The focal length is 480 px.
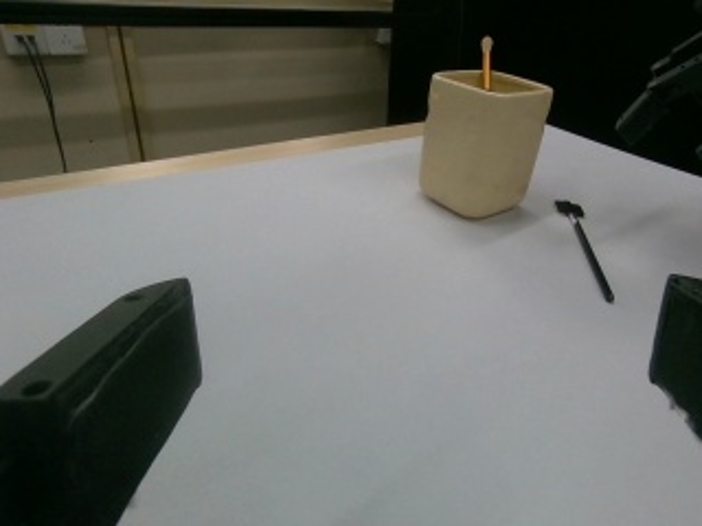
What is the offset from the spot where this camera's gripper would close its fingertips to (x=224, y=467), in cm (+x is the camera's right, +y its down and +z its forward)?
(-6.9, 7.9, 9.2)

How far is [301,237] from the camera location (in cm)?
37.4

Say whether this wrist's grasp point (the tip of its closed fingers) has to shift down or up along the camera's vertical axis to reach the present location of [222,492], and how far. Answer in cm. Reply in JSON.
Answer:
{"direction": "down", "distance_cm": 8.6}

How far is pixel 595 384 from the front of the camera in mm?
256

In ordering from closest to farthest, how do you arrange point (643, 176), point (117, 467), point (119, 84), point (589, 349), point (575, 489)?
point (117, 467), point (575, 489), point (589, 349), point (643, 176), point (119, 84)

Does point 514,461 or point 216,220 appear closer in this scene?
point 514,461

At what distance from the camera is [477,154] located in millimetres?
382

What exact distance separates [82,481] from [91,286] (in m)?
0.279

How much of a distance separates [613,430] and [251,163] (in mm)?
403

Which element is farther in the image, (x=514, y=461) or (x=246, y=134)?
(x=246, y=134)

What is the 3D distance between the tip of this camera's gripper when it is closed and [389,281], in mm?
218

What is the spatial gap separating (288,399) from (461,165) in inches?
9.78

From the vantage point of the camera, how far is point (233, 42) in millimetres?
1485

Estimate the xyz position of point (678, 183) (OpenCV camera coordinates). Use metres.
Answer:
(0.382, -0.093, 0.530)

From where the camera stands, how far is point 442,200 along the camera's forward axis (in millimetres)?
425

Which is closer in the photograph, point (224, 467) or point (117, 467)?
point (117, 467)

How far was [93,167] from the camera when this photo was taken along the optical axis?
1.418 meters

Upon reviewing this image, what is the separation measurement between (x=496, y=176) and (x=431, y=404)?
0.741 ft

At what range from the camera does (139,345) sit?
73mm

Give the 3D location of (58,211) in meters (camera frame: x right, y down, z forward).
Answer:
(-0.229, -0.041, 0.386)

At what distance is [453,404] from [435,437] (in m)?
0.024

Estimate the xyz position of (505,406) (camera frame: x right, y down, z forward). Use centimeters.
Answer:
(8.0, 7.4, 24.0)

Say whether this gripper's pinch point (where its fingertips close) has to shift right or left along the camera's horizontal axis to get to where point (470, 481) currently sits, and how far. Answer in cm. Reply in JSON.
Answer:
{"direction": "right", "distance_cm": 3.6}

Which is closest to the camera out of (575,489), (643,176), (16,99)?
(575,489)

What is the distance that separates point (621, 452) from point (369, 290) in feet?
0.561

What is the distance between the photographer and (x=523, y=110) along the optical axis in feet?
1.211

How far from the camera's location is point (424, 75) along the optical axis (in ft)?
4.588
